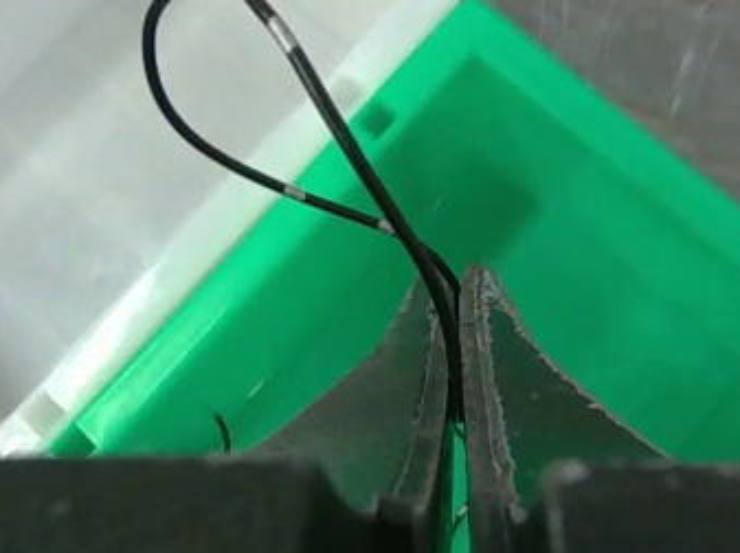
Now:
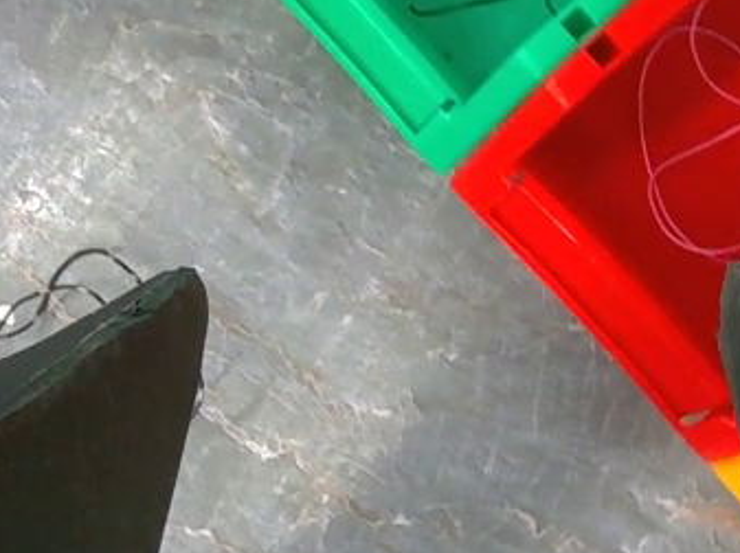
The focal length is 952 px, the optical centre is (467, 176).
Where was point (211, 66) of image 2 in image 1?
out of view
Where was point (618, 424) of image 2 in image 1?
out of view
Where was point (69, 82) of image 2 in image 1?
out of view
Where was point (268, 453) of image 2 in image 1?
out of view
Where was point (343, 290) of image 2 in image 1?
out of view
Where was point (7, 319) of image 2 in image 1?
out of view
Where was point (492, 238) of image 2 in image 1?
out of view
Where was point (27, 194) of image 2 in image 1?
out of view
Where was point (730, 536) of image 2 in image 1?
out of view
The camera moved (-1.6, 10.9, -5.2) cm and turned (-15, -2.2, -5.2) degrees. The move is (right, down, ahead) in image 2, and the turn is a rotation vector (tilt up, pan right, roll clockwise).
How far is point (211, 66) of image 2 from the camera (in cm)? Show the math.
Match in image 1: out of view, so can't triangulate
Estimated depth ≈ 33.1 cm
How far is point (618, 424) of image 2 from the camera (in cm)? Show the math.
Match in image 1: out of view, so can't triangulate
Estimated depth ≈ 32.6 cm
